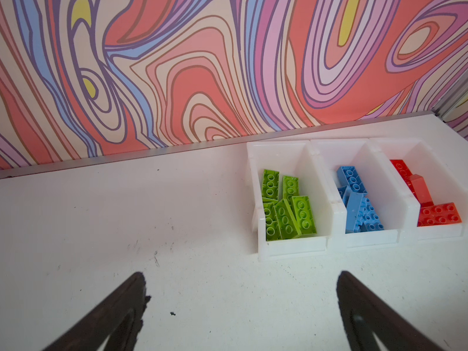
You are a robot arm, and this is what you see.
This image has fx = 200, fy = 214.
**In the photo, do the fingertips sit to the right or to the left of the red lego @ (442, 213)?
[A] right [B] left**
[B]

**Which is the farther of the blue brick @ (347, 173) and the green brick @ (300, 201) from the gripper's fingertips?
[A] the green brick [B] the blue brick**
[B]

